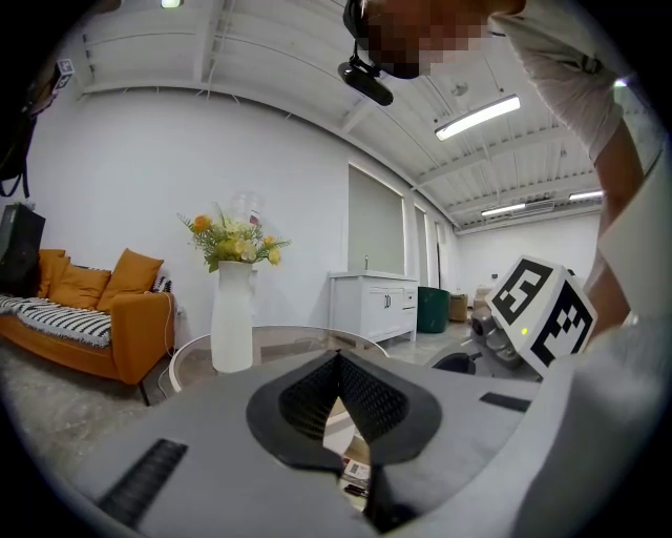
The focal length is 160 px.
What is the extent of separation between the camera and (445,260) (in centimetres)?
378.3

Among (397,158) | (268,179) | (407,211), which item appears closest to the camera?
(268,179)

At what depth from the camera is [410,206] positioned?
2922 mm

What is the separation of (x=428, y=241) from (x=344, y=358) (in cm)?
407.5

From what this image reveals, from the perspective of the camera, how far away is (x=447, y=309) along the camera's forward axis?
6.456 ft

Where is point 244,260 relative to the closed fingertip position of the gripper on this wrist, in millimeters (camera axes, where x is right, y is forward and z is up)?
(-200, 192, 71)

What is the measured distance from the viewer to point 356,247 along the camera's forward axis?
2051 mm

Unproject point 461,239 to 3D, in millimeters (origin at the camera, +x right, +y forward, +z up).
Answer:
(4037, 4299, 958)

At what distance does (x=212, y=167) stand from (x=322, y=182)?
117.7 cm

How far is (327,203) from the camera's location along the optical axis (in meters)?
1.755

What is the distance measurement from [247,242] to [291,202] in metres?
1.376

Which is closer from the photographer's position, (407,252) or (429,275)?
(407,252)

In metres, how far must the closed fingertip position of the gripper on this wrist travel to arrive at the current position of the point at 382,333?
1.460

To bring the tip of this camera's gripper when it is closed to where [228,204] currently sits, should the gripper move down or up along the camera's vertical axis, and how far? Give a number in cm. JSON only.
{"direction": "up", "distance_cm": 60.7}

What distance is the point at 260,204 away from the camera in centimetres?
111.7

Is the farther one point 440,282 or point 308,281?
point 440,282

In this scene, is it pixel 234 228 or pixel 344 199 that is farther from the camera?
pixel 344 199

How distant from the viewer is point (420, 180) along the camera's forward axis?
8.973ft

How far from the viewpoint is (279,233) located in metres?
1.413

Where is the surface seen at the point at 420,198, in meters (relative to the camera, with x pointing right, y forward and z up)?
(1.998, 3.330, 1.682)

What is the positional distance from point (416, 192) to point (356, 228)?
2285 millimetres

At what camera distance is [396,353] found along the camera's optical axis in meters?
1.388

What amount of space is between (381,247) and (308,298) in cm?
143.5

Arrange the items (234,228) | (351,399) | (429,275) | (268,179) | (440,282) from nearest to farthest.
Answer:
(351,399), (234,228), (268,179), (429,275), (440,282)

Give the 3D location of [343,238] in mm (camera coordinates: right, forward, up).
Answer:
(88, 1858, 365)

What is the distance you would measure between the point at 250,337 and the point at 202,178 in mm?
1527

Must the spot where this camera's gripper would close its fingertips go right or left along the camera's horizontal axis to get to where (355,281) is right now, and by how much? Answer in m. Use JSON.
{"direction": "right", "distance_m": 0.156}
